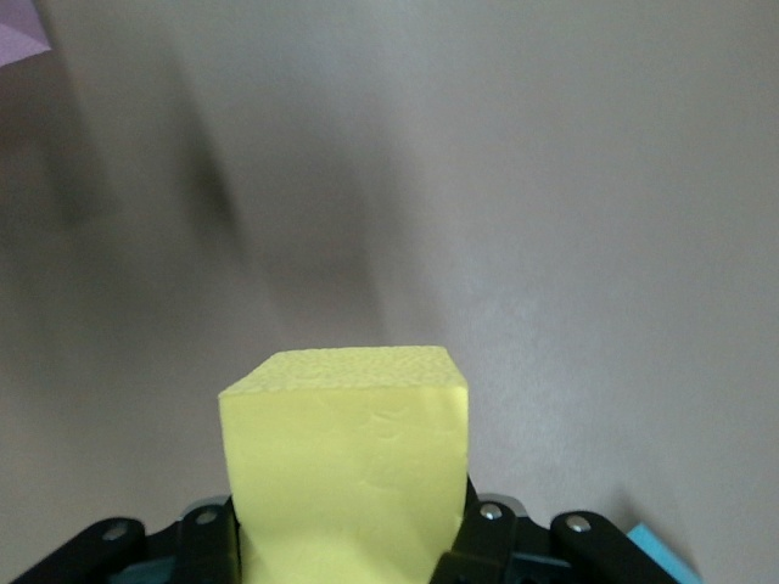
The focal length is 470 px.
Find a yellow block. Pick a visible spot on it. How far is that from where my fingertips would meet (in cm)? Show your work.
Where the fingertips would meet: at (361, 465), depth: about 16.4 cm
Yellow block: at (347, 438), depth: about 10.6 cm
Forward = object depth - fingertip depth = 10.6 - 16.4 = -5.8 cm
Right of the fingertips: about 0.1 cm
Down from the fingertips: about -2.7 cm
Distance = sqrt(forward^2 + right^2 + down^2) = sqrt((-5.8)^2 + 0.1^2 + (-2.7)^2) = 6.4 cm
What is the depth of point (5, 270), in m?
0.308
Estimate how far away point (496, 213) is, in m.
0.289
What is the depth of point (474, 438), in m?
0.304
